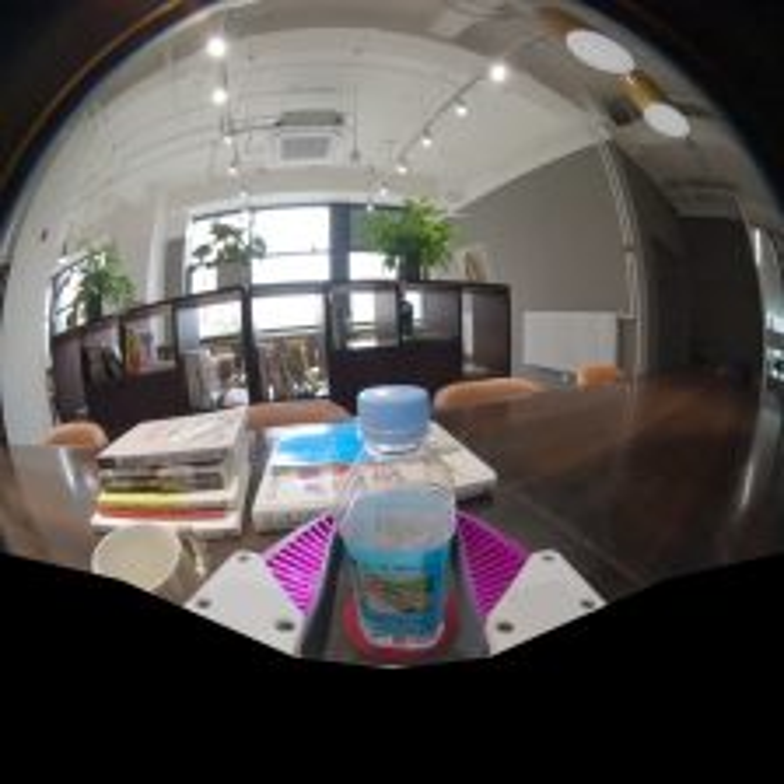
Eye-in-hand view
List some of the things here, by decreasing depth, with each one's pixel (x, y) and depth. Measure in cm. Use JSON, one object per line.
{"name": "white radiator", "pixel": [554, 341], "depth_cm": 327.9}
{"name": "green potted plant", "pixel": [418, 239], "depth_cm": 153.6}
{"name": "green potted plant", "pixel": [243, 257], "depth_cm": 142.2}
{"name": "orange chair", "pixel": [589, 376], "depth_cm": 100.9}
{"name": "orange chair", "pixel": [453, 393], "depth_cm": 81.1}
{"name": "orange chair", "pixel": [264, 414], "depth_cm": 69.0}
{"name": "book", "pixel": [313, 442], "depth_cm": 46.0}
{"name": "book", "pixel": [201, 435], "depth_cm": 36.1}
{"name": "book", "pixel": [288, 495], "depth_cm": 31.1}
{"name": "book", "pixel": [201, 474], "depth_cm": 30.1}
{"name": "book", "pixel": [229, 498], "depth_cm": 29.2}
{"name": "book", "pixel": [229, 526], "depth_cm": 26.8}

